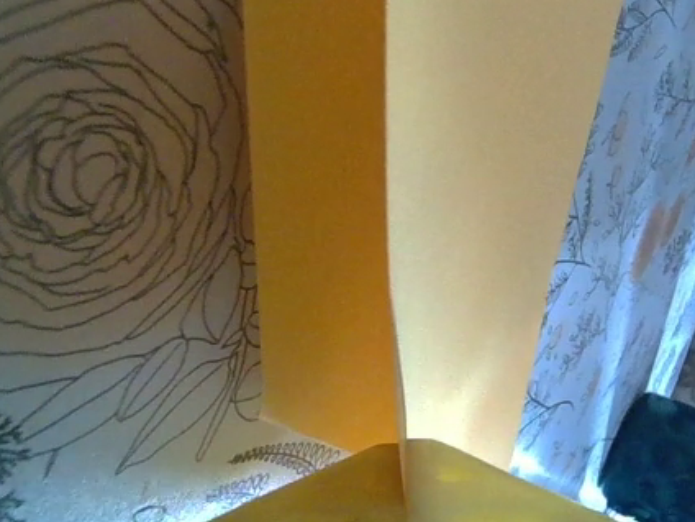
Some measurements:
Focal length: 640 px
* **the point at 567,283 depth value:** 197 millimetres.
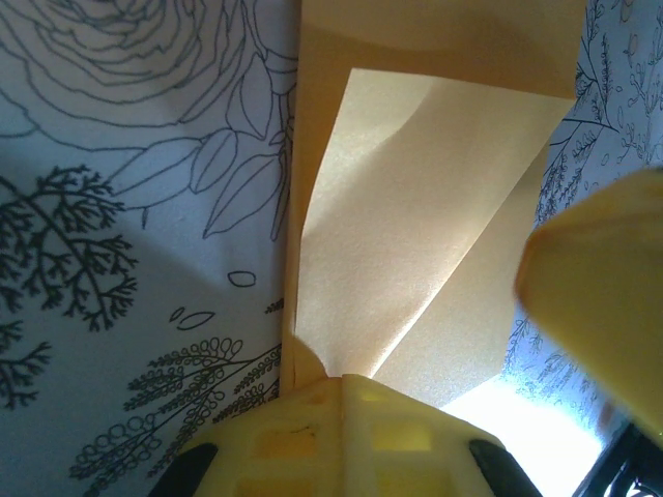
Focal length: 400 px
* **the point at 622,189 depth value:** 77 millimetres.
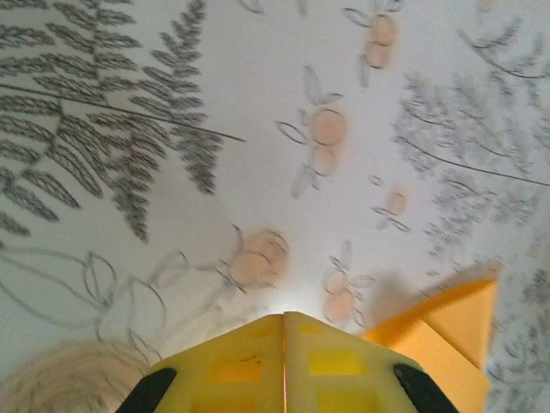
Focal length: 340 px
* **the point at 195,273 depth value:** 88 millimetres.
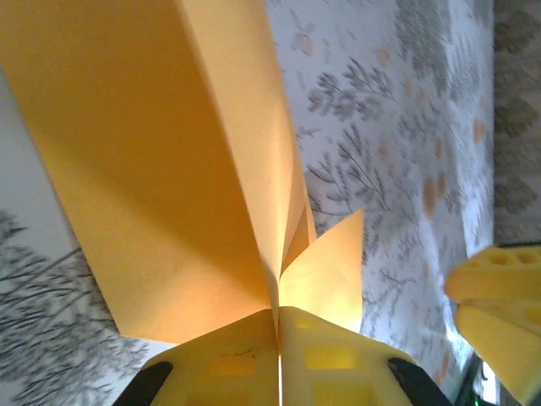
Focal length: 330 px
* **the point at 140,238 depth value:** 99 millimetres.
